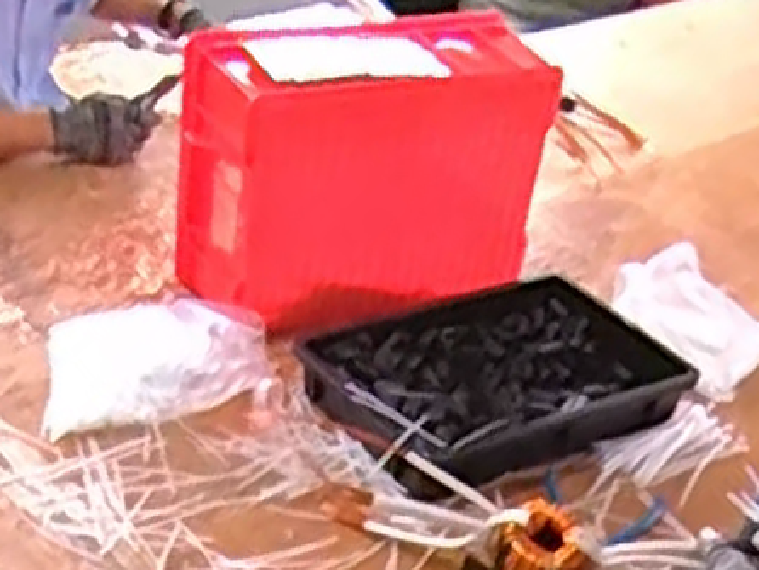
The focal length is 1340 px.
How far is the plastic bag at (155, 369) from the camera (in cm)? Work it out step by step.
Opposite edges: (49, 380), (265, 344)
True span ≈ 22.4 cm
Span in pixels = √((265 − 49)² + (380 − 344)²) = 219 px
Depth = focal length × true span / span in pixels = 1340 × 22.4 / 219 = 137.1 cm
